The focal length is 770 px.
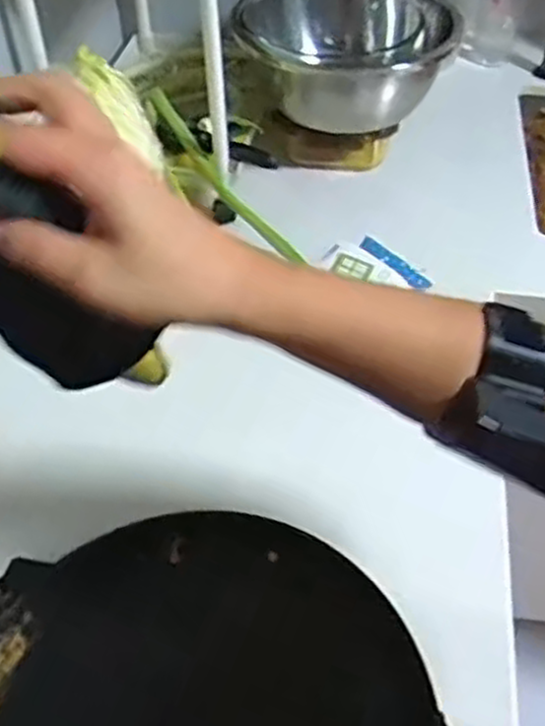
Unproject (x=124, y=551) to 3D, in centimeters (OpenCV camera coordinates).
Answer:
(-9.7, 12.3, 54.2)

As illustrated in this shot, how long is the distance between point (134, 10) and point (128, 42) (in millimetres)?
44

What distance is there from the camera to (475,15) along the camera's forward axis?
3.459 ft

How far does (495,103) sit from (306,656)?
0.787 meters

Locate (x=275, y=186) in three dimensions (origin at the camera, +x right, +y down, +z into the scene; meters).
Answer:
(0.003, -0.195, 0.838)

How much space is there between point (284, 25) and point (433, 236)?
0.999ft

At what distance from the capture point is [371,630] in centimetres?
50.7

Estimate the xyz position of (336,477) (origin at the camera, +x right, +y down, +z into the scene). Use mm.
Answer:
(52, 90, 630)

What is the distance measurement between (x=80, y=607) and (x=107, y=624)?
0.021 meters

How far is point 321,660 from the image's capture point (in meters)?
0.508

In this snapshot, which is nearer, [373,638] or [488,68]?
[373,638]

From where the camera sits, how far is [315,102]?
78.1 cm

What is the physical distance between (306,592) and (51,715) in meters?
0.164

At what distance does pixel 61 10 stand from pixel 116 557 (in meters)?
0.751

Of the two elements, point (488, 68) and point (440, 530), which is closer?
point (440, 530)

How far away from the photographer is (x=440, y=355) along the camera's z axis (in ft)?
1.140

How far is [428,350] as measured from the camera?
0.348 m

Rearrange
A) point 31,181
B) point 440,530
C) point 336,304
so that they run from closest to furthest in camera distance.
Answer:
point 31,181 < point 336,304 < point 440,530

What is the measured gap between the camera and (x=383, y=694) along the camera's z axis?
1.606ft

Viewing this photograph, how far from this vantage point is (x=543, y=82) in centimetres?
104.0

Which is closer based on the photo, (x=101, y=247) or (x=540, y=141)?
(x=101, y=247)

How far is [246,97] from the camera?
0.931 metres

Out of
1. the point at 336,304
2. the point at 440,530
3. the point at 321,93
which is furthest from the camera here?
the point at 321,93
